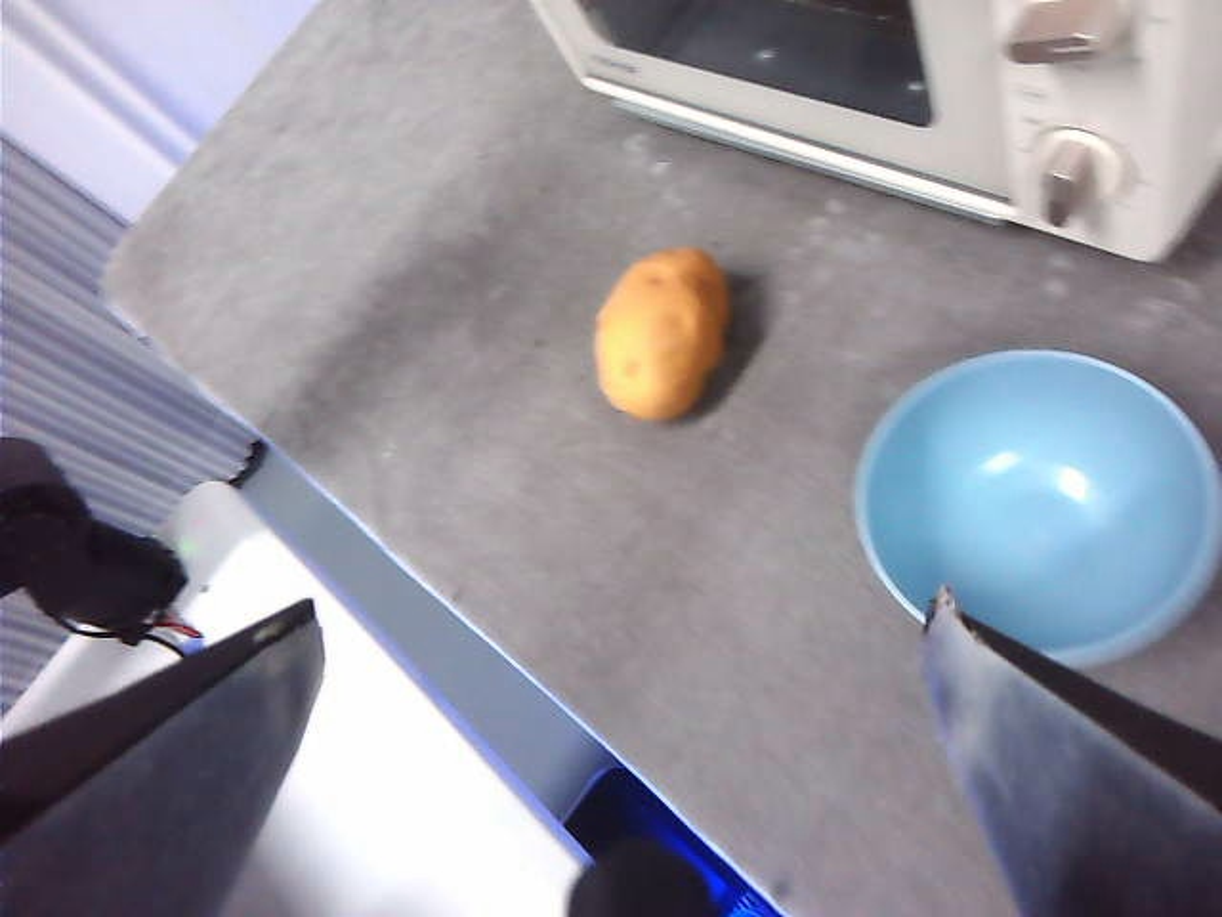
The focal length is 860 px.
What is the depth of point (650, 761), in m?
0.392
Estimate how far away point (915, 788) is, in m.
0.345
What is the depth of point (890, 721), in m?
0.359
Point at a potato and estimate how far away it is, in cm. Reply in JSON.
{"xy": [663, 335], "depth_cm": 42.3}
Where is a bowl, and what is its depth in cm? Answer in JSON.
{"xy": [1035, 497], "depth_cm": 36.9}
